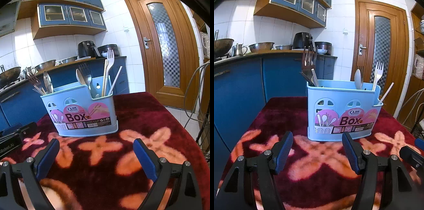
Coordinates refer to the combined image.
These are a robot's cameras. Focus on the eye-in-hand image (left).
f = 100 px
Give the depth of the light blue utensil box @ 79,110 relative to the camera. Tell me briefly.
Roughly 23.1 centimetres from the viewpoint.

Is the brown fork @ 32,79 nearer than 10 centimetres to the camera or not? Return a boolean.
False

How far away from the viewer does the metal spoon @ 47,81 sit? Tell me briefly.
Roughly 26.8 centimetres.

